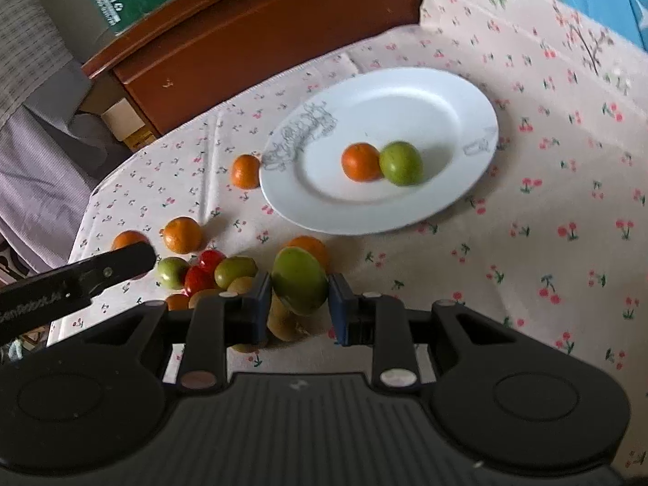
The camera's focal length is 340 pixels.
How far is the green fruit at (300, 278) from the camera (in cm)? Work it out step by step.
Physical size ≈ 2.2 cm
Opposite edges: (277, 295), (319, 265)
Apparent size = √((319 - 277)² + (295 - 265)²) = 52 px
Distance = focal length · physical size / apparent size = 340 · 2.2 / 52 = 14.4 cm
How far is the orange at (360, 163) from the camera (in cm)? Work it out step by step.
Physical size ≈ 2.8 cm
Opposite edges: (358, 143), (363, 181)
Apparent size = √((363 - 358)² + (181 - 143)²) = 38 px
Distance = focal length · physical size / apparent size = 340 · 2.8 / 38 = 25.1 cm
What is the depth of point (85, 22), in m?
0.639
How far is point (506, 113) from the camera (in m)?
0.238
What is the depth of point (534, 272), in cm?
15.1
